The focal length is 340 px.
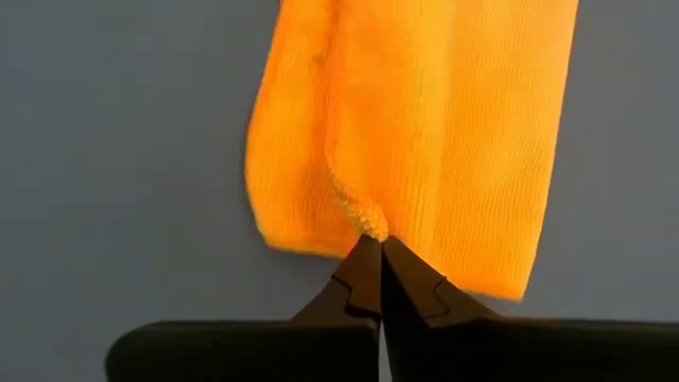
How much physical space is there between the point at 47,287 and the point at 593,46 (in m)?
0.303

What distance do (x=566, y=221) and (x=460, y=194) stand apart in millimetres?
99

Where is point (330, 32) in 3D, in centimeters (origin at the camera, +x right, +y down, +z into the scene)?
(-0.5, -6.9, 14.7)

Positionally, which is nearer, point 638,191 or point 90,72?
point 90,72

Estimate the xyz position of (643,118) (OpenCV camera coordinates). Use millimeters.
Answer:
(195, -48, 219)

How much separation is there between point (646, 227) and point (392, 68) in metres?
0.205

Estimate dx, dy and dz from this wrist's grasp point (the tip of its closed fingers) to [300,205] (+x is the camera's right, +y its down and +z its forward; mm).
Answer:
(-27, -13, 32)

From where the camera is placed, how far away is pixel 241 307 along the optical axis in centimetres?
14.4

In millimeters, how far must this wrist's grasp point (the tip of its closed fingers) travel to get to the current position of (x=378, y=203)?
27

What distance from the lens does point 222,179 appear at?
0.145 m

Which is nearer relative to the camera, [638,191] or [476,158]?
[476,158]

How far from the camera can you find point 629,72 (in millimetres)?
217

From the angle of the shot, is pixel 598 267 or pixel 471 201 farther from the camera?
pixel 598 267

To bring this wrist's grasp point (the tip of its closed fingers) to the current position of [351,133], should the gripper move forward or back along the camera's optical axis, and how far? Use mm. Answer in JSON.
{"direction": "forward", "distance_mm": 28}

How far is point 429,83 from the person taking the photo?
139mm

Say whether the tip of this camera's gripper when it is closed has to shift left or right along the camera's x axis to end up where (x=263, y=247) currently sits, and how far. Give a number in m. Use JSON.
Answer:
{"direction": "left", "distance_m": 0.044}

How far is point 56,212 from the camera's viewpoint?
0.127 m

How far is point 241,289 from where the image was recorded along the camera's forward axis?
145 millimetres

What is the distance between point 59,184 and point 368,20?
13.5cm

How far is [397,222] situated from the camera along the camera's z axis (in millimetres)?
131

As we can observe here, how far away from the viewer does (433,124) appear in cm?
13.9

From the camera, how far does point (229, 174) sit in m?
0.146

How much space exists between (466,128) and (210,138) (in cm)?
10.8

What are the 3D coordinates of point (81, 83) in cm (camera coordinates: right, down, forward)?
(-10.0, -4.2, 13.0)
